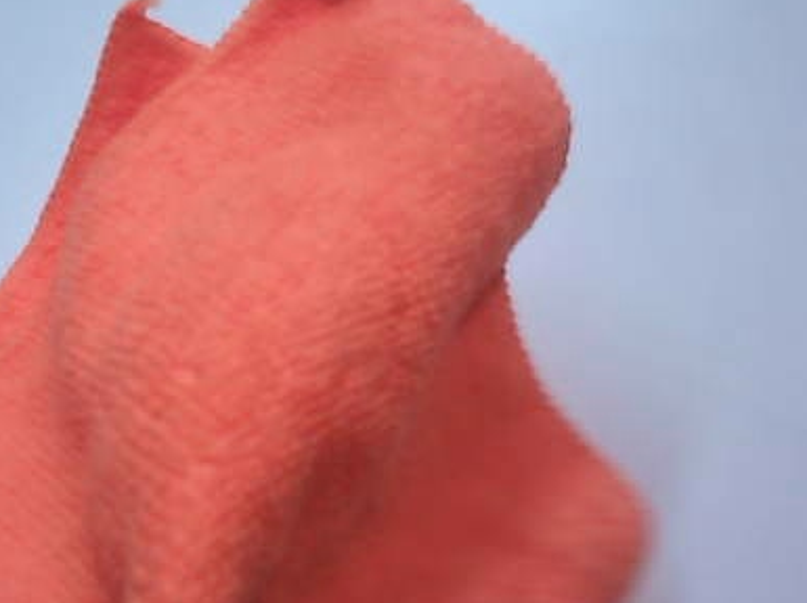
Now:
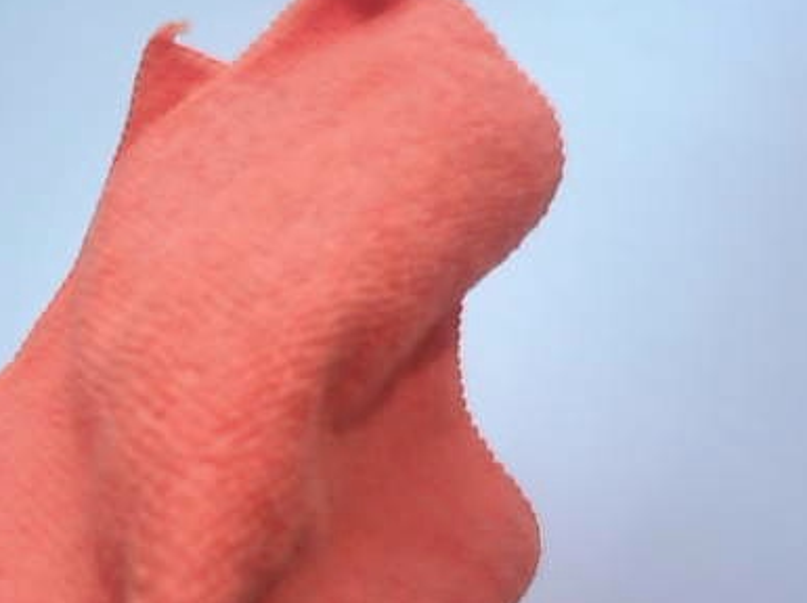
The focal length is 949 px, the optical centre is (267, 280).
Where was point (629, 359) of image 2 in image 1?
[537, 310]
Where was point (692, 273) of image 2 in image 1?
[591, 193]
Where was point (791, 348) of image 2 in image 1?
[727, 268]
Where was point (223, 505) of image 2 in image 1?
moved
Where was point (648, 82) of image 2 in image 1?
out of view
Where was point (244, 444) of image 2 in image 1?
moved
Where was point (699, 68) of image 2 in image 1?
out of view
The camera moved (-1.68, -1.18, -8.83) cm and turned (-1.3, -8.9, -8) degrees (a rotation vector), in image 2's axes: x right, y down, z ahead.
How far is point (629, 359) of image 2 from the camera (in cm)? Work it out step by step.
Same point in image 1: (537, 310)
Lens distortion: small
Without the rotation = (537, 310) rotated by (1.3, 8.9, 8) degrees = (698, 340)
Disparity in x = 698 - 629 = 69 px
Pixels from centre = 698 - 267 = 431 px
Depth = (focal length * move right - pixels from centre * move ahead) / disparity = (949 * (-1.68) - 431 * (-8.83)) / 69 = (-1594.32 - (-3805.73)) / 69 = 2211.41 / 69 = 32.0 cm
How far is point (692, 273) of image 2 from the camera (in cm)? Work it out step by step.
Same point in image 1: (591, 193)
Lens distortion: small
Without the rotation = (591, 193) rotated by (1.3, 8.9, 8) degrees = (778, 224)
Disparity in x = 778 - 692 = 86 px
Pixels from centre = 778 - 267 = 511 px
Depth = (focal length * move right - pixels from centre * move ahead) / disparity = (949 * (-1.68) - 511 * (-8.83)) / 86 = (-1594.32 - (-4512.13)) / 86 = 2917.81 / 86 = 33.9 cm
